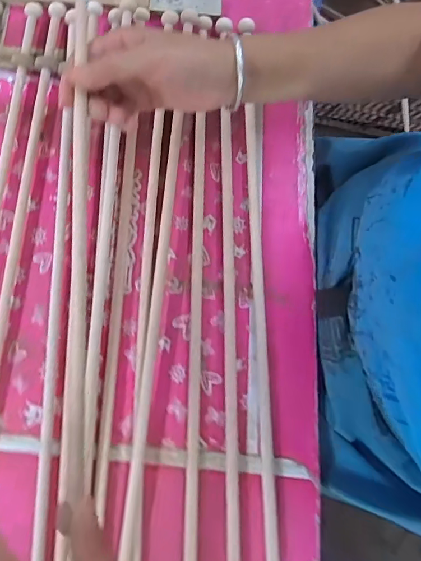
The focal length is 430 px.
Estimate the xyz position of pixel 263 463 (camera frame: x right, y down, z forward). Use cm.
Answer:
(4.2, 14.6, 45.0)

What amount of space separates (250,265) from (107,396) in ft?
0.592

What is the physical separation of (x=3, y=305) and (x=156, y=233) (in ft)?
0.542

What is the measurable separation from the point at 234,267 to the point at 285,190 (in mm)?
95

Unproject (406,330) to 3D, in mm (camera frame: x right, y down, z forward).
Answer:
(103, 20, 258)

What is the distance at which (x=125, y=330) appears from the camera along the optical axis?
0.441 meters

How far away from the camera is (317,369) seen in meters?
0.455

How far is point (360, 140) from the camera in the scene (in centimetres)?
50.8

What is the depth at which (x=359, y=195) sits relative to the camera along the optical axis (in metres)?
0.427

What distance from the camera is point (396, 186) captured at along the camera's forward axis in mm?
322

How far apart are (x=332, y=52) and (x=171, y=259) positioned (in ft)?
0.796

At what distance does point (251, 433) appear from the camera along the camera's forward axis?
0.450 m

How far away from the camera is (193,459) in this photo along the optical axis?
1.473ft

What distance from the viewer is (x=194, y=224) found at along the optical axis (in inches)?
17.30

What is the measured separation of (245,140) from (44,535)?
374mm

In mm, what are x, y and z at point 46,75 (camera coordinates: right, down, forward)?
(-177, -220, 407)

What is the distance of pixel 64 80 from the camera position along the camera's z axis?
0.927 ft

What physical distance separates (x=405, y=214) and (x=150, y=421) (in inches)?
11.44
